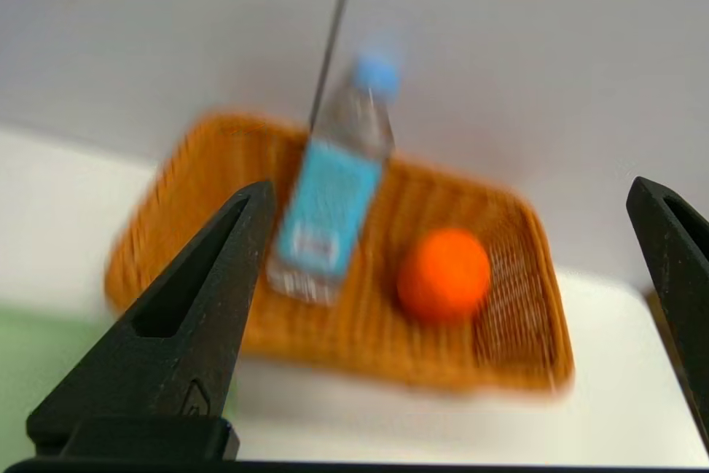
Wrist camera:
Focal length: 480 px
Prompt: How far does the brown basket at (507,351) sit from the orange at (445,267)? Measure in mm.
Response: Estimated: 85 millimeters.

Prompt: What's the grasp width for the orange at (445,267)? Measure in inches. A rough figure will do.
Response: Around 3 inches, I'd say.

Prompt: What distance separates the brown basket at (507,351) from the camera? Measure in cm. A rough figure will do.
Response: Roughly 37 centimeters from the viewpoint.

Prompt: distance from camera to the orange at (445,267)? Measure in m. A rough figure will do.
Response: About 0.36 meters from the camera.

